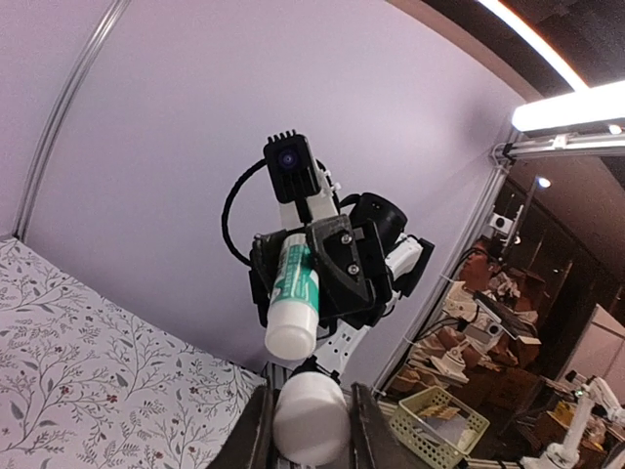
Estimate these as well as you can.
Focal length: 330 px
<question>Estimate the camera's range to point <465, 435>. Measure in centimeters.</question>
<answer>~69.1 centimeters</answer>
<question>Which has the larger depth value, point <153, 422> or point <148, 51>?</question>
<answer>point <148, 51></answer>
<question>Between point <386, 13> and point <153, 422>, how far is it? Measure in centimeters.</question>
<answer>~95.1 centimeters</answer>
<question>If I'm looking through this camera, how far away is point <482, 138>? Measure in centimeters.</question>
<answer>~73.8 centimeters</answer>
